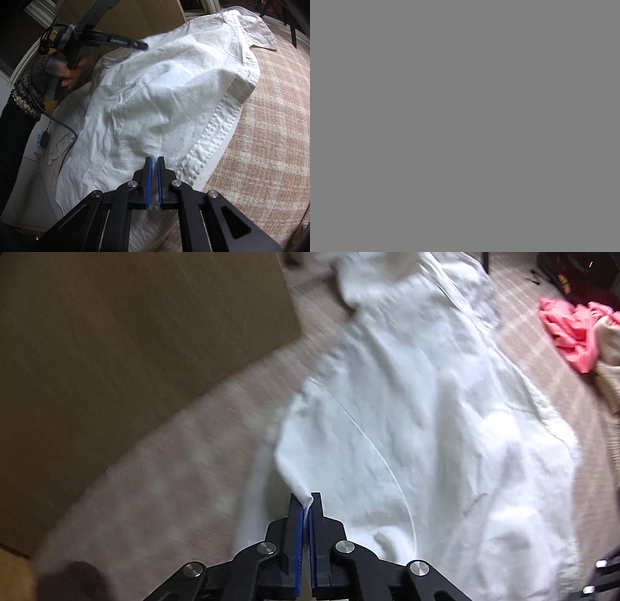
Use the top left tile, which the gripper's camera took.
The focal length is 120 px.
the white woven cotton-like shirt near (164, 93) z distance from camera: 5.3 in
depth at pixel (172, 173): 3.7 in
pixel (229, 106) depth from viewpoint: 4.4 in
pixel (201, 127) z-depth: 4.6 in
3D distance between the white woven cotton-like shirt near (164, 93) and pixel (113, 114): 3.0 in
